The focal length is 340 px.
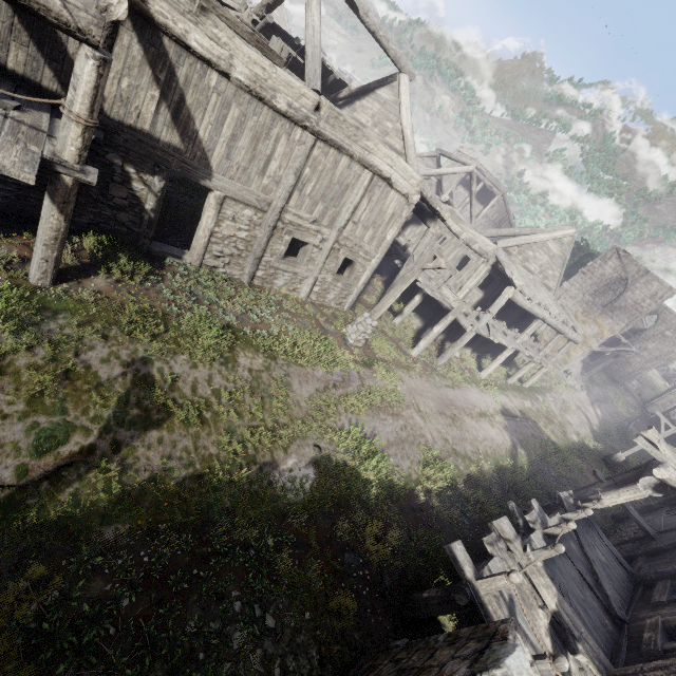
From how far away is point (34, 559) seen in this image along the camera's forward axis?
436 centimetres

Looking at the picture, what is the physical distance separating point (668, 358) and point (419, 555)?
181 ft

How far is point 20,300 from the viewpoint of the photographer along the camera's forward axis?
640 centimetres

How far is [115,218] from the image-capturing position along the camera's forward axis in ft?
28.5

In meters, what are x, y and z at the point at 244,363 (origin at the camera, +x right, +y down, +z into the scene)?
(-2.42, 0.67, 8.73)

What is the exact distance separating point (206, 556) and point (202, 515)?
608mm

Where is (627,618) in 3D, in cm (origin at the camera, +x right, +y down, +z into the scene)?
(677, 654, 789)

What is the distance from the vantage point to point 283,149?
9.37 m

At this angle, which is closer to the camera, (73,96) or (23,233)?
(73,96)

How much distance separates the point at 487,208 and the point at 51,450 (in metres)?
42.0

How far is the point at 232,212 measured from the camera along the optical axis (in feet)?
32.4

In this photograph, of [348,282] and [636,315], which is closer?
[348,282]

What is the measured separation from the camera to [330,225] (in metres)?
11.8

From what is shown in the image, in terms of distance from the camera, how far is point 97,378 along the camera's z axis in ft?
20.5

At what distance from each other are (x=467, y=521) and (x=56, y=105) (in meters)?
14.6

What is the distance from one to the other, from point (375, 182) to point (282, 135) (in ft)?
11.5

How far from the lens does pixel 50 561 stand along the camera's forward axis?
438cm

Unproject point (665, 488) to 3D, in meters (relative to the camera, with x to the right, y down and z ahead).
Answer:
(9.23, 4.24, 9.52)

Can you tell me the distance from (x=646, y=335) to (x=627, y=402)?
1109 centimetres

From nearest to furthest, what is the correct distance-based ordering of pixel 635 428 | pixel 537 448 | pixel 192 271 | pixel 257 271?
pixel 192 271, pixel 257 271, pixel 537 448, pixel 635 428

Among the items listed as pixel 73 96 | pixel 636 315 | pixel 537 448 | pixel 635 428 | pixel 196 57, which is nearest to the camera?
pixel 73 96

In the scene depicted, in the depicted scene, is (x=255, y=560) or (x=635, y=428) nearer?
(x=255, y=560)

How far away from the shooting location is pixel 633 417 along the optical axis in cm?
3903
